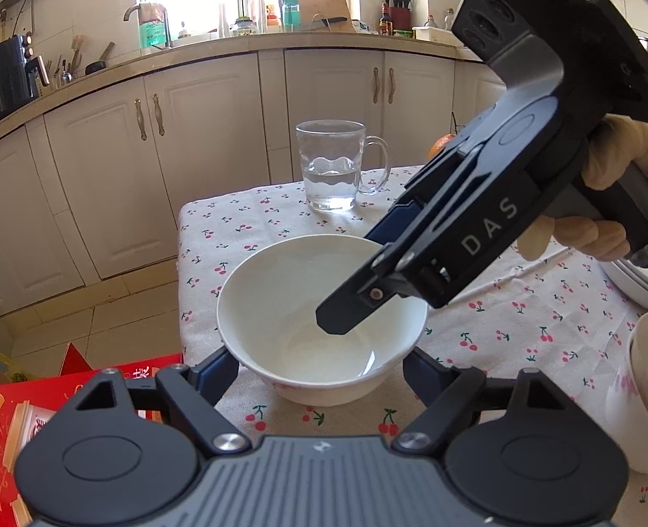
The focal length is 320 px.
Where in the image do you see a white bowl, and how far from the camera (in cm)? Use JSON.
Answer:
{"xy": [290, 336], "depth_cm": 19.1}

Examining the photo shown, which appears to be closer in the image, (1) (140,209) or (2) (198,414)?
(2) (198,414)

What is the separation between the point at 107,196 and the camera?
2.820ft

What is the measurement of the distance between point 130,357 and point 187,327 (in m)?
0.87

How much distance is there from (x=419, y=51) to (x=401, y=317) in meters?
1.21

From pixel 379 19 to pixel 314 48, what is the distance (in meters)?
0.73

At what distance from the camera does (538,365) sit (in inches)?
6.98

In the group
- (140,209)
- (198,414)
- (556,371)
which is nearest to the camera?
(198,414)

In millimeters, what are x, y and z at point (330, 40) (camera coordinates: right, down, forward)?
(23, -730, 842)

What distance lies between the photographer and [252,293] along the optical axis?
0.599 feet

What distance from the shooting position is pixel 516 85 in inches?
4.52

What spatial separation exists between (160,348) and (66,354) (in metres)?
0.50

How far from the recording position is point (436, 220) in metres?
0.09

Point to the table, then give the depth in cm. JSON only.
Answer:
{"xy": [515, 329], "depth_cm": 20.7}

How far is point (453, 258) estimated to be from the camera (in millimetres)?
84

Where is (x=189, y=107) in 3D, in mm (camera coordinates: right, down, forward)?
(-419, -493, 836)

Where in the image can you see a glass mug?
[333,168]

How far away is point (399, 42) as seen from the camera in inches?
36.13

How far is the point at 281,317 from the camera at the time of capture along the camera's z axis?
19.2 cm
